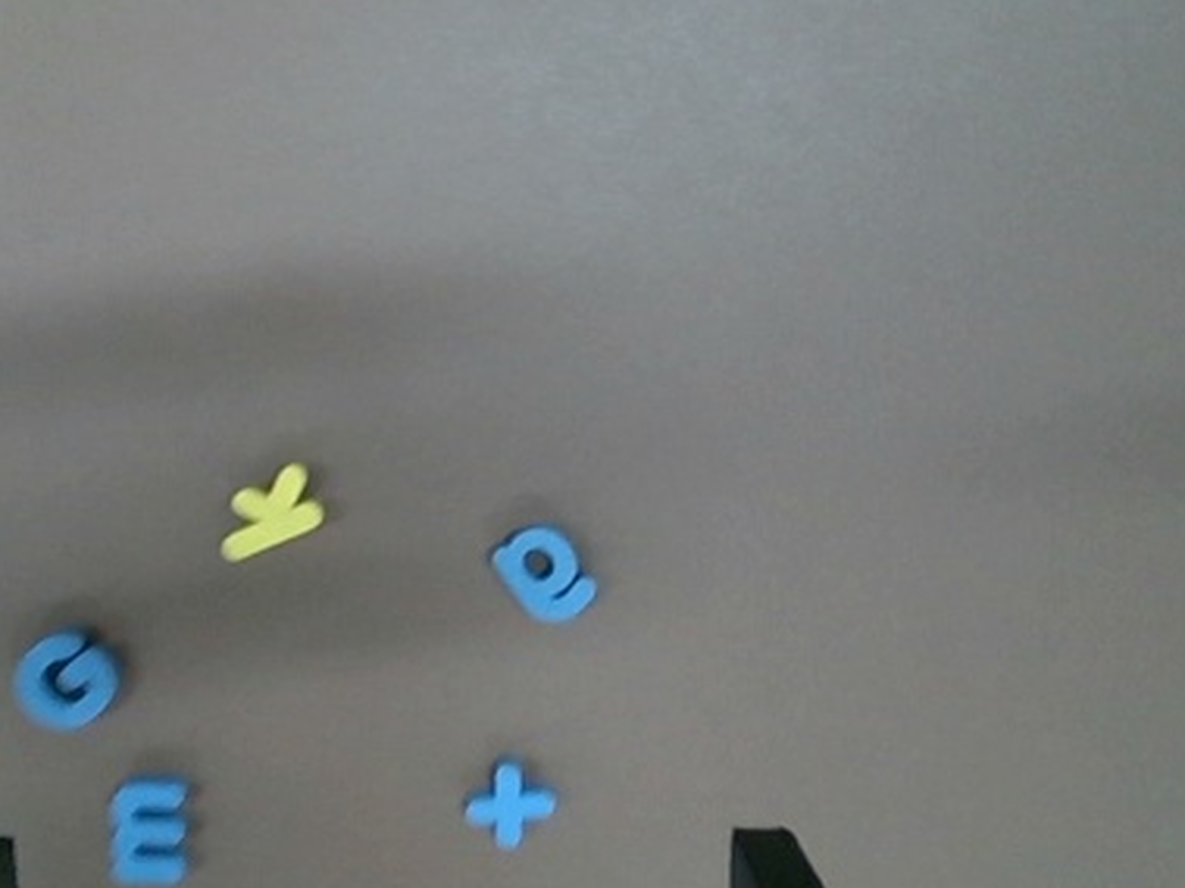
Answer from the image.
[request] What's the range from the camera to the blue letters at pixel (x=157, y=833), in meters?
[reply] 0.410
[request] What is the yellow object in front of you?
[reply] A toy letter K
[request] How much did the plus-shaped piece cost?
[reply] Can't tell from the photo
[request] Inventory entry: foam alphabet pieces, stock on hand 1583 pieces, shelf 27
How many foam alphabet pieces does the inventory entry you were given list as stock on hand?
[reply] 1583 pieces
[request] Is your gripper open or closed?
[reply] Open
